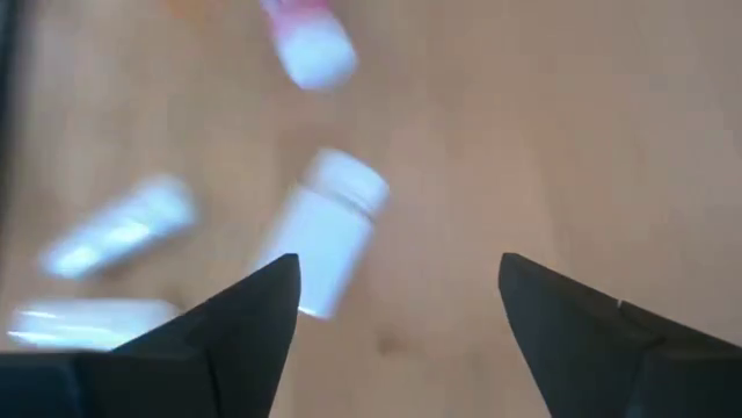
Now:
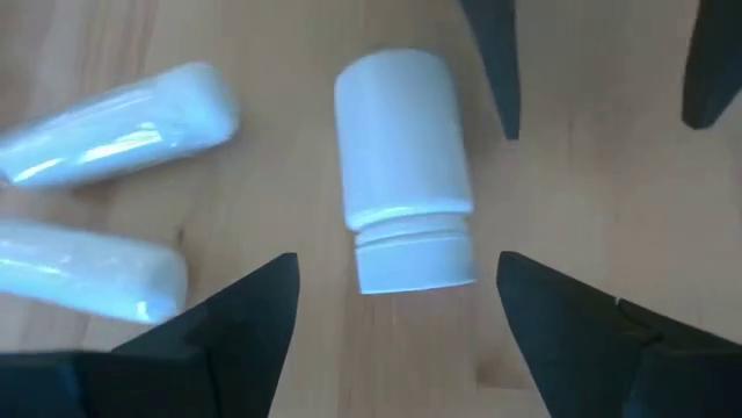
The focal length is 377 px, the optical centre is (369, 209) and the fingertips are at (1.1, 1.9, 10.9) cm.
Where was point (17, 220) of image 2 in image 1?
[65, 299]
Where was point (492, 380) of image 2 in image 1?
[390, 350]
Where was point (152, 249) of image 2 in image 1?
[150, 302]
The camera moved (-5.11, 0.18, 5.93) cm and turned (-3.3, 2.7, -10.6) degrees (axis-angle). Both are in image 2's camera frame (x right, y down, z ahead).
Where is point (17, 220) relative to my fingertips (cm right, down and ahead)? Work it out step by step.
Match in image 1: (65, 299)
Lens distortion: small, but the point shifts too little to triangulate reliably
Depth ~ 12.4 cm
Right of the camera = (x - centre x) * depth / focal length = (17 - 369) * 12.4 / 377 = -11.6 cm
Down from the camera = (y - centre y) * depth / focal length = (220 - 209) * 12.4 / 377 = 0.4 cm
From the fingertips = (right, down, depth) - fingertips = (-11.6, 0.4, 12.4) - (1.1, 1.9, 10.9) = (-12.7, -1.5, 1.5) cm
Between the fingers? no
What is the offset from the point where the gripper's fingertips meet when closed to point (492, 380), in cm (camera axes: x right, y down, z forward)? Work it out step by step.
Match in image 1: (390, 350)
Lens distortion: small
With the camera's turn undone = (390, 350) rotated by (3.3, -2.7, 10.6) degrees = (348, 326)
Disparity in x = 348 - 492 = -144 px
Pixels from centre = 348 - 369 = -21 px
Depth = (focal length * move right - pixels from centre * move ahead) / disparity = (377 * (-5.11) - (-21) * 5.93) / (-144) = (-1926.47 - (-124.53)) / (-144) = -1801.94 / (-144) = 12.5 cm
Right of the camera = (x - centre x) * depth / focal length = (492 - 369) * 12.5 / 377 = 4.1 cm
Down from the camera = (y - centre y) * depth / focal length = (380 - 209) * 12.5 / 377 = 5.7 cm
From the fingertips = (right, down, depth) - fingertips = (4.1, 5.7, 12.5) - (1.1, 1.9, 10.9) = (3.0, 3.8, 1.6) cm
Between the fingers? no
